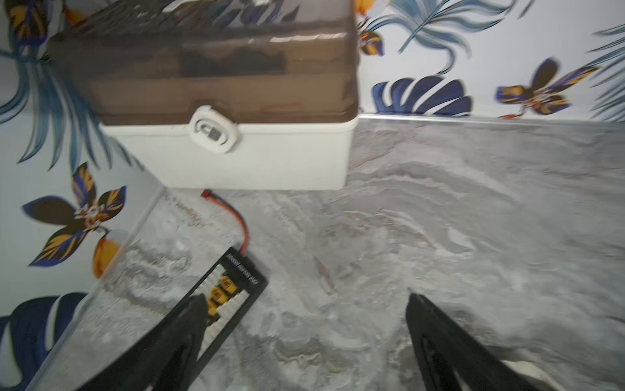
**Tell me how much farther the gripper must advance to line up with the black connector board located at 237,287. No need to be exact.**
5 inches

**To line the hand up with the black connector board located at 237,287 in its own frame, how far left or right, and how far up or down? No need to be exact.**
Left: 3 inches, down: 5 inches

